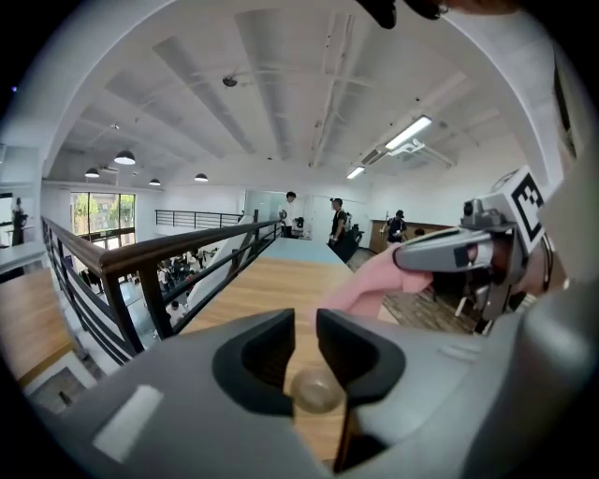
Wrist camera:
### Estimate how far from the lens the spot at [302, 177] is. Report lengths in centimetres. Tell me briefly.
Its depth is about 589 cm.

### Which of the spot at [315, 247] and the spot at [182, 226] is at the front, depth-wise? Tell me briefly.
Looks like the spot at [315, 247].

### Find the depth of the spot at [252, 209]. Report lengths in centimetres. Tell me briefly.
622 cm, roughly.

### Estimate the distance between the camera and the spot at [264, 173]. Report lengths in centimetres. Tell me briefly.
The depth is 579 cm.

### The spot at [360, 301] is how far from the camera, in centimetres? Tell me briefly.
Its depth is about 19 cm.

### Measure the straight-line distance from the spot at [302, 177] to the spot at [182, 226]. Report lengths in centimetres. Tell me briefly.
653 cm

